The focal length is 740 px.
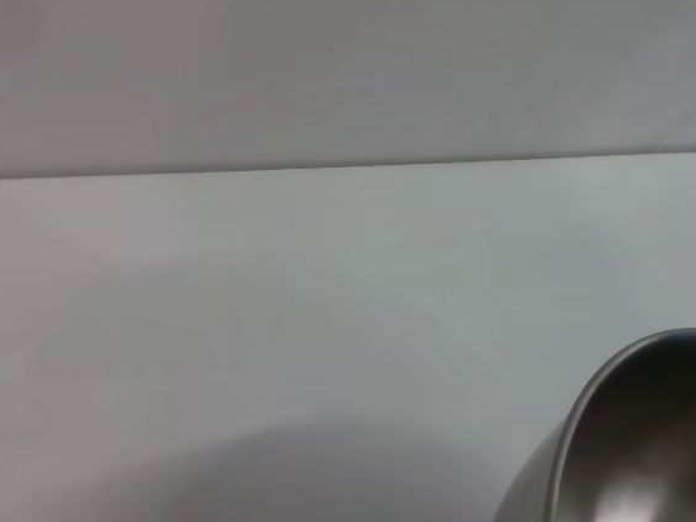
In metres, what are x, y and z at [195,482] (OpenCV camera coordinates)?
(-0.063, 0.091, 0.308)

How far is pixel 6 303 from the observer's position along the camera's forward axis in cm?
32.9

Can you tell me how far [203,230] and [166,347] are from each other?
7.6cm

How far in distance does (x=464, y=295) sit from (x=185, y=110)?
18.1 centimetres

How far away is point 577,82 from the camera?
1.516 ft

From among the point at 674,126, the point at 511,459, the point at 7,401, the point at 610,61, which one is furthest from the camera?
the point at 674,126

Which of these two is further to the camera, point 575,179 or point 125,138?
point 575,179

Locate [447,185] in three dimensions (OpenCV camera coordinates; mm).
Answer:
(64, -49, 480)

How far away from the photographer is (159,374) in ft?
1.091

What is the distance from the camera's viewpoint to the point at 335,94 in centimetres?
40.0

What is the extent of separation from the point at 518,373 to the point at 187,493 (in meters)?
0.185

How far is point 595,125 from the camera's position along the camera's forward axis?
0.511 m

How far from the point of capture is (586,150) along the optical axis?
0.540m

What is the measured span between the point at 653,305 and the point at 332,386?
22.8 centimetres

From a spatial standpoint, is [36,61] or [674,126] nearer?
[36,61]

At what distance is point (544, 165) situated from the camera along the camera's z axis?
1.711 ft

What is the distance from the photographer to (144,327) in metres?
0.345

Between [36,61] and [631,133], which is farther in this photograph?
[631,133]

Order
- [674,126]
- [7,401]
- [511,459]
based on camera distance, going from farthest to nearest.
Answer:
[674,126]
[511,459]
[7,401]

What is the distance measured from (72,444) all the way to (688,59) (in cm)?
42.2

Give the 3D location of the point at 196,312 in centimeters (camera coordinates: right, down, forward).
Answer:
(-7.3, 2.5, 35.9)

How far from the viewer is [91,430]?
1.008 feet

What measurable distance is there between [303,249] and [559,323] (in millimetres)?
153
